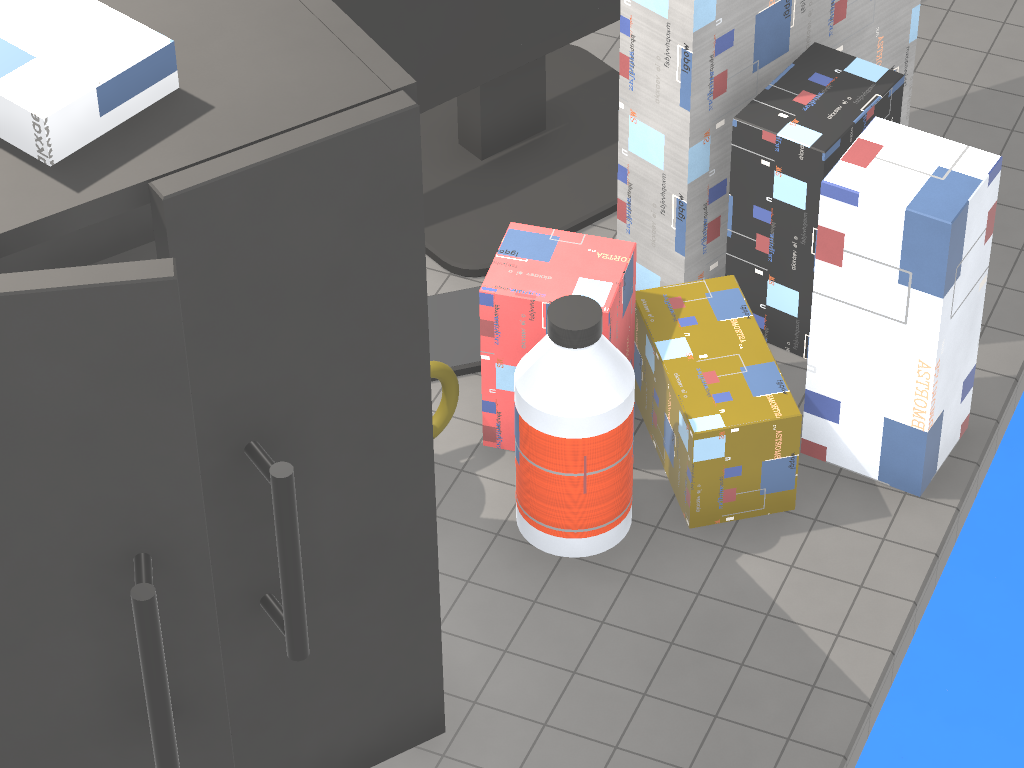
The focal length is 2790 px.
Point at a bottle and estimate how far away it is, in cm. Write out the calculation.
Location: (574, 435)
Edge pixels: (515, 426), (633, 426)
Size in the image = 633 - 515 = 118 px
True size ~ 6.5 cm
Depth = focal length * true size / size in the image = 2790 * 6.5 / 118 = 153.7 cm
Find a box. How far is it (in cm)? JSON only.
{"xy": [898, 303], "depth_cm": 153.6}
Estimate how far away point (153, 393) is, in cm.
116.3
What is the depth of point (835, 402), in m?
1.605
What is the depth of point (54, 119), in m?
1.169
